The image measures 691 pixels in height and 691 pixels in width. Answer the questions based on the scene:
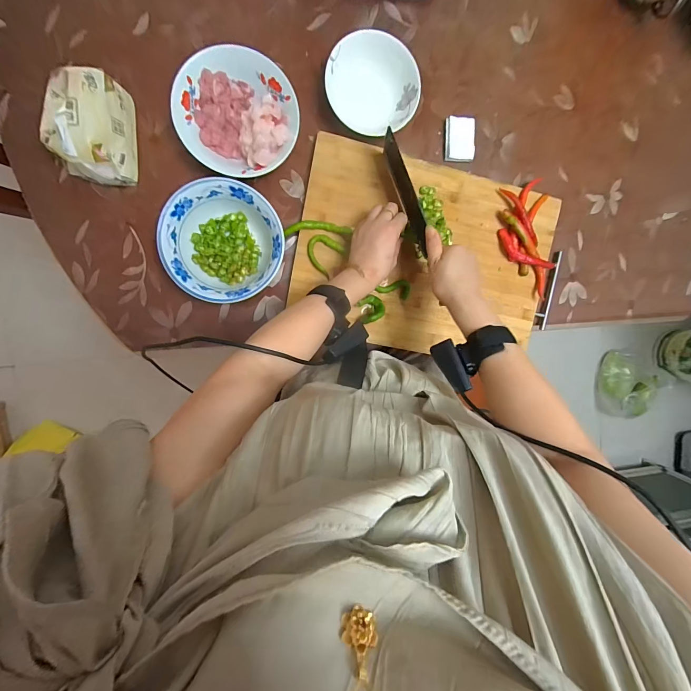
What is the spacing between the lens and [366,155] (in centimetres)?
53.9

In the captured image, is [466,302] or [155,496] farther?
[466,302]

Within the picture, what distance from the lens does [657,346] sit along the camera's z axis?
1.394m

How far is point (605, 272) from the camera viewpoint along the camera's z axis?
0.643 m

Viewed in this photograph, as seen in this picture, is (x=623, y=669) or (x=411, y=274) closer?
(x=623, y=669)

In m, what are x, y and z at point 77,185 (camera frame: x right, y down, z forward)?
(-0.431, -0.258, 0.528)

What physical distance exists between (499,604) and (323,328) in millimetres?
324

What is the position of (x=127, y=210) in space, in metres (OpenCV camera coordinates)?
(-0.357, -0.220, 0.539)

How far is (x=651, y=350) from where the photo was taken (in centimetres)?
137.8

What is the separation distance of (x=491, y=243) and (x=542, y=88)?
0.282 meters

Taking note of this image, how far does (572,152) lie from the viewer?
592 millimetres

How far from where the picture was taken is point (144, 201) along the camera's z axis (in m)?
0.544

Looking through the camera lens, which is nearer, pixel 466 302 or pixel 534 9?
pixel 466 302

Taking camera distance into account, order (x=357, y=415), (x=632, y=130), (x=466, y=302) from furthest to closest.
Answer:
(x=632, y=130)
(x=466, y=302)
(x=357, y=415)

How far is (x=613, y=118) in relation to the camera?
59.3cm

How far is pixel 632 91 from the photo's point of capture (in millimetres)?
590

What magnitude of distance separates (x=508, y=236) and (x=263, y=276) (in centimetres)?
42.9

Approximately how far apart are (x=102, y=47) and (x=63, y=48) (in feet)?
0.186

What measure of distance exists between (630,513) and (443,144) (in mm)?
571

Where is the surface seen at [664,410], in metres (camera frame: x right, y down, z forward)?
(1.428, 0.291, 1.470)

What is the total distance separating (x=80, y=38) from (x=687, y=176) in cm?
106.2

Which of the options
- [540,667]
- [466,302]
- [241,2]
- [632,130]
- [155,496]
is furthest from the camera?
[632,130]

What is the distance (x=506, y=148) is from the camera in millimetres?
586
